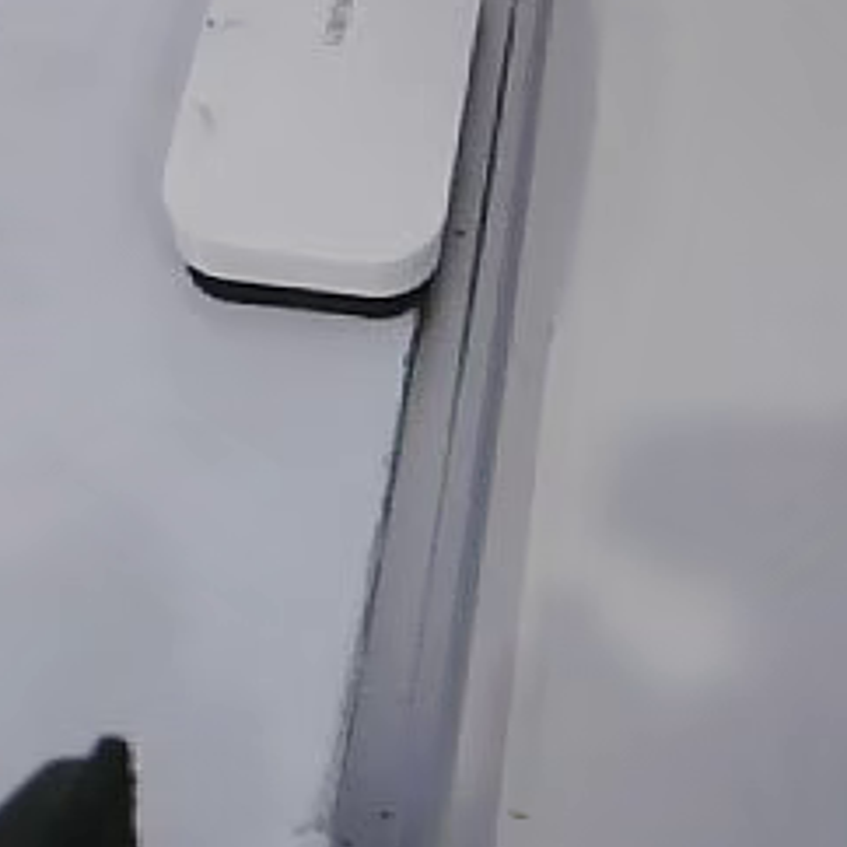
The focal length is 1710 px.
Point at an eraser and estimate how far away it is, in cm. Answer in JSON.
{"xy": [323, 75], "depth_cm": 38.0}
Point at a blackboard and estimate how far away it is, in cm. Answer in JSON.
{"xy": [404, 775], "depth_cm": 32.2}
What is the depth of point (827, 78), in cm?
45.4
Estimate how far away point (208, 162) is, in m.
0.366
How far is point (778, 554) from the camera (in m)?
0.367
